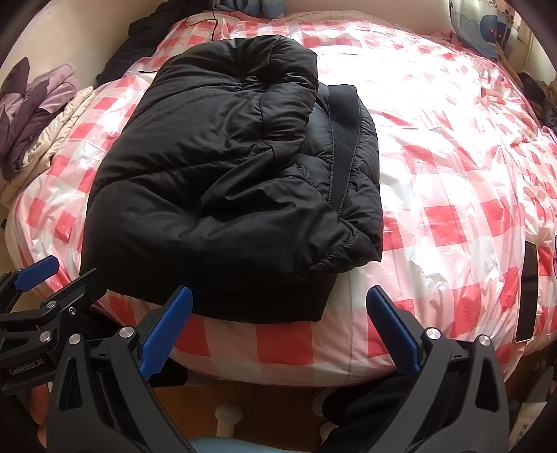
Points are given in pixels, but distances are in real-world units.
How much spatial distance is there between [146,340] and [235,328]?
0.145 meters

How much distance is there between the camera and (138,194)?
0.121 metres

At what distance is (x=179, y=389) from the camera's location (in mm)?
512

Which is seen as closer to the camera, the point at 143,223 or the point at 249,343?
the point at 143,223

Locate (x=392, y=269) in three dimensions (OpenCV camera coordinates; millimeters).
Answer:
(121, 45, 199)

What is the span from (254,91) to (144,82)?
0.559 metres

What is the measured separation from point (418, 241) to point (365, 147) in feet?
0.410

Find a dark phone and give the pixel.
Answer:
[527,292]

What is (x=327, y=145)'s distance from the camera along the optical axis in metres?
0.201

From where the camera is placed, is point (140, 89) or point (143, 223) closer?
point (143, 223)

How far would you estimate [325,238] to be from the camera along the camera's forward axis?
13.7 centimetres

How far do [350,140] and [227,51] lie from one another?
183 mm

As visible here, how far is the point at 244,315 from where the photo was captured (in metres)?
0.169

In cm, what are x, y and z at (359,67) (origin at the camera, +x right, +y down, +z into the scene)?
(21.7, -42.3, 42.2)

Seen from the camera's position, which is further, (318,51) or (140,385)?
(318,51)

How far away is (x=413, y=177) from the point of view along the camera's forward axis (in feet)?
0.837

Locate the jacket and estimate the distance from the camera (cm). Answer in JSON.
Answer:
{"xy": [222, 181], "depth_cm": 12.9}

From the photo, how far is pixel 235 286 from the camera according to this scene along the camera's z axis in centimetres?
12.5

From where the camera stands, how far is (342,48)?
0.487 meters
